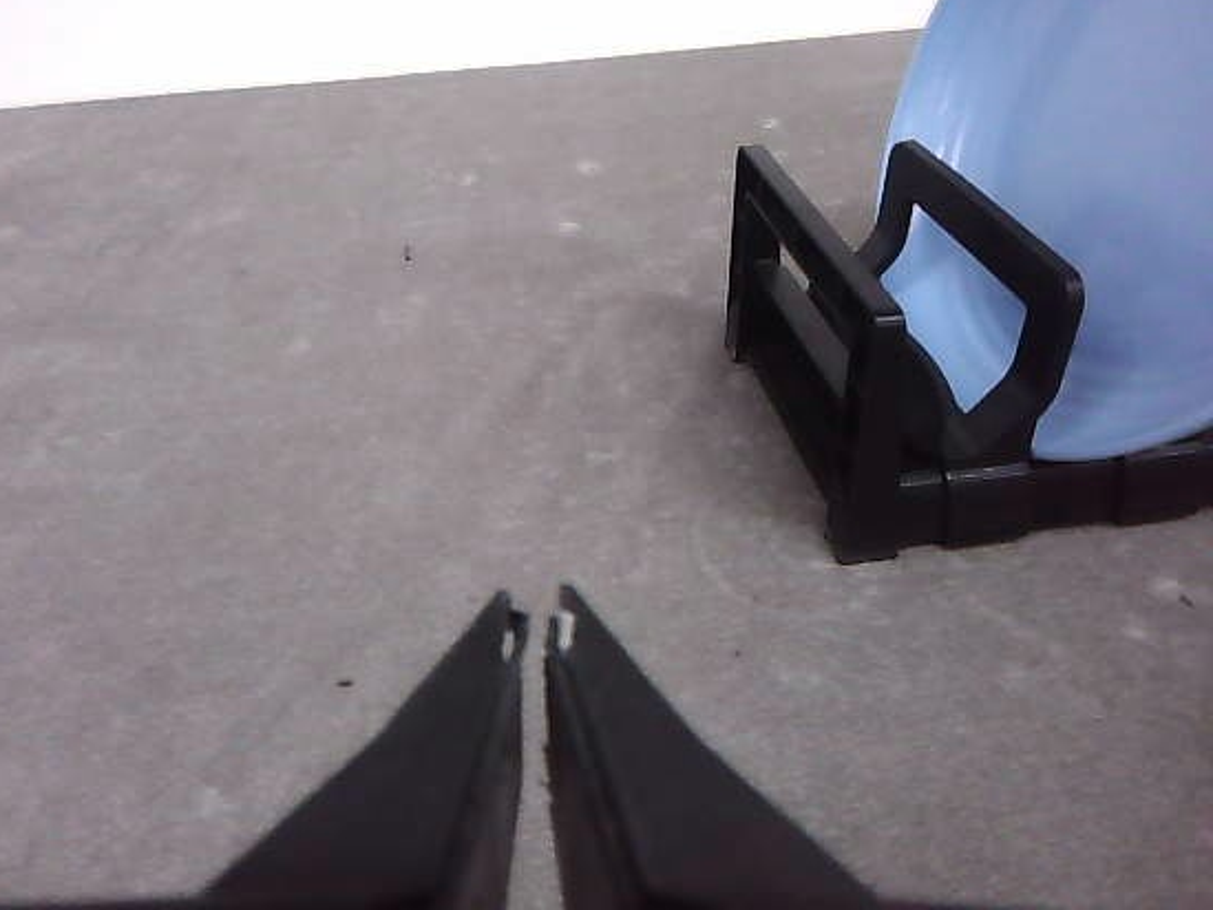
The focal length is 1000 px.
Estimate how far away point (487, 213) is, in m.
0.495
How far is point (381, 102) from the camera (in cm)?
65.0
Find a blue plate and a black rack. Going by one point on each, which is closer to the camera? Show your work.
Blue plate: pixel (1059, 82), depth ≈ 33.4 cm
Black rack: pixel (911, 469), depth ≈ 27.7 cm
Depths: 27.7 < 33.4
Closer: black rack
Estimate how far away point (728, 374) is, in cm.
36.3
